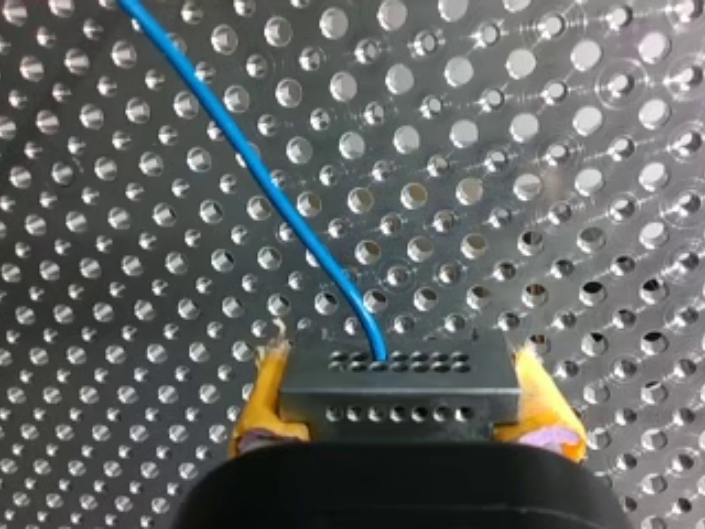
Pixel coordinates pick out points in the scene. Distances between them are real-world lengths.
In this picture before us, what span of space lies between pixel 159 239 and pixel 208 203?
2.6cm

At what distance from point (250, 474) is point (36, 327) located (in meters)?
0.253

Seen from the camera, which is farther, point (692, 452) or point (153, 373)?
point (153, 373)

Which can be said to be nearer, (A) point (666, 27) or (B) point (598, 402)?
(A) point (666, 27)

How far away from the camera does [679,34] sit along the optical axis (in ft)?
0.651

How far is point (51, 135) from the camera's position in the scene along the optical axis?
0.878ft

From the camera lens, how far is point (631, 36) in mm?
202

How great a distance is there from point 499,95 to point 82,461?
254mm

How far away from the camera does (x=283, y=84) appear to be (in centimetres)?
23.6

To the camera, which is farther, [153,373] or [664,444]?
[153,373]

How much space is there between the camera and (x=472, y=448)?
0.085 meters

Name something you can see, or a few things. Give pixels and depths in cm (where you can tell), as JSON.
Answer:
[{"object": "connector", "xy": [399, 386], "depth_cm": 11.1}, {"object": "blue cable", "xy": [250, 166]}]

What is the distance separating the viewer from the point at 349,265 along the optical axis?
253 millimetres

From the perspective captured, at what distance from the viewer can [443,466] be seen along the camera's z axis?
0.082 meters

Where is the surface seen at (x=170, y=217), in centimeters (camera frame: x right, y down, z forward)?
(-7.2, -1.9, 27.0)

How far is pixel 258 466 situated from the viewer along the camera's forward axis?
8.4 cm

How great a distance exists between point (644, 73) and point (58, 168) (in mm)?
220

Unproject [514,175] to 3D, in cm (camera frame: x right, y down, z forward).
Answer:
(5.5, -3.1, 22.5)
